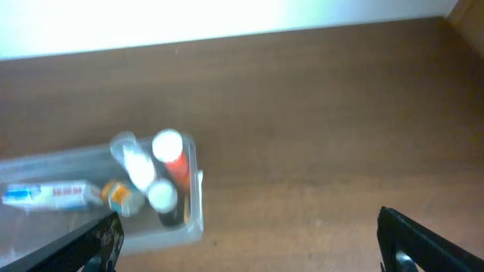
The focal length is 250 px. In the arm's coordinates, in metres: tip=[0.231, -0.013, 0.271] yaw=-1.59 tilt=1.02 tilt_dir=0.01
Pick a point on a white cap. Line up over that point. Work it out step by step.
White cap: at (167, 140)
Where the gripper would land: below the image
Gap right in the image ≈ -0.095 m
Gap up in the image ≈ 0.132 m
Image right, in the arm's axes = (cos(yaw), sin(yaw)) = (cos(-1.59), sin(-1.59)) = (-0.019, -1.000)
Image up, in the arm's axes = (-sin(yaw), cos(yaw)) = (1.000, -0.019)
Move = gap right × image right + gap up × image up = -0.095 × (-0.019, -1.000) + 0.132 × (1.000, -0.019) = (0.134, 0.092) m
Target = tip + move = (0.231, -0.013) + (0.134, 0.092) = (0.365, 0.079) m
Length of the move = √(0.134² + 0.092²) = 0.163 m
Lined up before the move (within 0.02 m)? 0.163 ≥ 0.02, so no
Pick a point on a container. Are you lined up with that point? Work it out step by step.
Container: at (88, 163)
Where the gripper would land: below the image
Gap right in the image ≈ -0.231 m
Gap up in the image ≈ 0.137 m
Image right, in the arm's axes = (cos(yaw), sin(yaw)) = (cos(-1.59), sin(-1.59)) = (-0.019, -1.000)
Image up, in the arm's axes = (-sin(yaw), cos(yaw)) = (1.000, -0.019)
Move = gap right × image right + gap up × image up = -0.231 × (-0.019, -1.000) + 0.137 × (1.000, -0.019) = (0.141, 0.228) m
Target = tip + move = (0.231, -0.013) + (0.141, 0.228) = (0.372, 0.215) m
Length of the move = √(0.141² + 0.228²) = 0.268 m
Lined up (within 0.02 m)? 0.268 ≥ 0.02, so no
